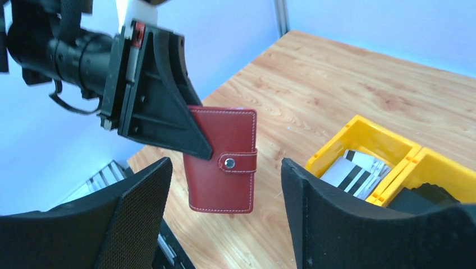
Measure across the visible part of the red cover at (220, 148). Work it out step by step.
Actual span ≈ 10.6 cm
Edges: (217, 213), (223, 108)
Span in pixels = √((223 − 217)² + (213 − 108)²) = 105 px
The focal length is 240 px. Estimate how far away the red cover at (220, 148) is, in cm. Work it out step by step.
Depth = focal length × actual span / span in pixels = 240 × 10.6 / 105 = 24.2 cm
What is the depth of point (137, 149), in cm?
72.5
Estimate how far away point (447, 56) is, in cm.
55.9
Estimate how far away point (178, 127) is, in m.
0.22
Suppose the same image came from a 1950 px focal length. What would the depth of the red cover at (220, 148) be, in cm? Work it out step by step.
Depth = focal length × actual span / span in pixels = 1950 × 10.6 / 105 = 196.9 cm
